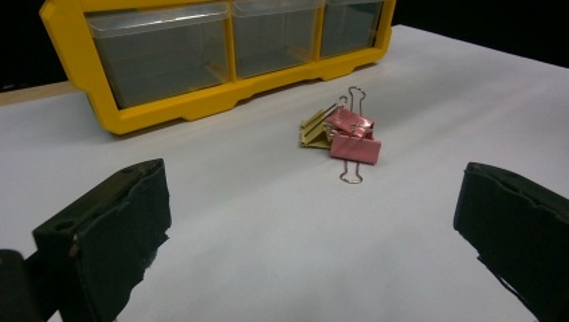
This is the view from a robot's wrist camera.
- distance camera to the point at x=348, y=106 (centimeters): 34.1
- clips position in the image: x=345, y=134
